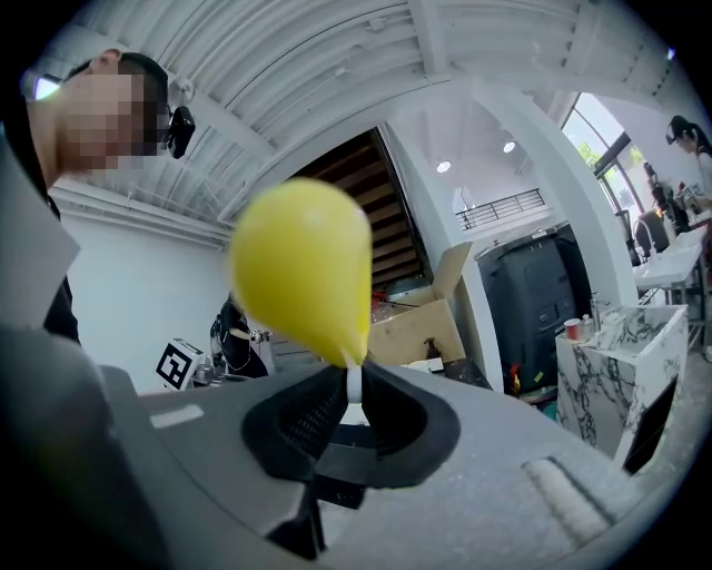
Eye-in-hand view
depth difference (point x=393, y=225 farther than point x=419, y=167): 1.20 metres
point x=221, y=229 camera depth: 1.85 metres
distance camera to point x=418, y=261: 2.58 metres
